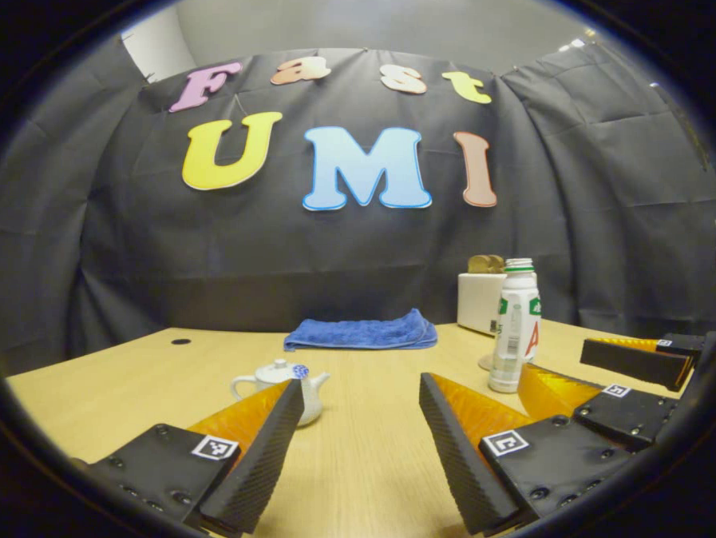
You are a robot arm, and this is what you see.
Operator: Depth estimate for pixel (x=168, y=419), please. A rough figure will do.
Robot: approximately 20 centimetres
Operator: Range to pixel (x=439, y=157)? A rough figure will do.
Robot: approximately 76 centimetres
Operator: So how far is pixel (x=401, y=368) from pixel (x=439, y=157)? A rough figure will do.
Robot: approximately 74 centimetres
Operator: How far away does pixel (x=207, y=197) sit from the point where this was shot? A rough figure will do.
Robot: approximately 67 centimetres
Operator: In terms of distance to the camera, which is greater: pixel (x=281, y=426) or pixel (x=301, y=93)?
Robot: pixel (x=301, y=93)
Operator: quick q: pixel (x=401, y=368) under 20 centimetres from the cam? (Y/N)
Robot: N
